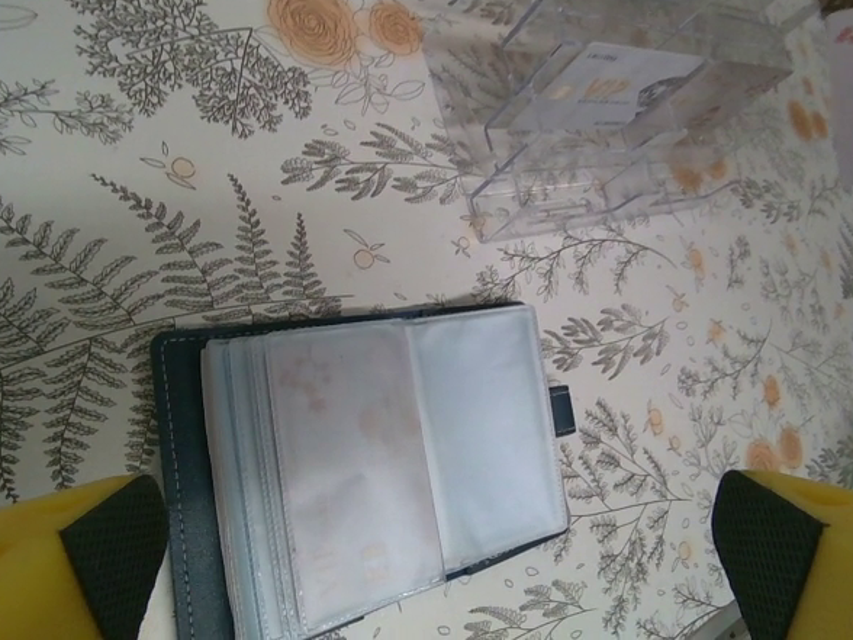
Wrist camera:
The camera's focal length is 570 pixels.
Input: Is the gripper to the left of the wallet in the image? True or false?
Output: False
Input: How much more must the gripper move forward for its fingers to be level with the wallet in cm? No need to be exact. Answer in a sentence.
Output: Depth-wise, along the approach, the wallet lies in front of the fingers by 8 cm.
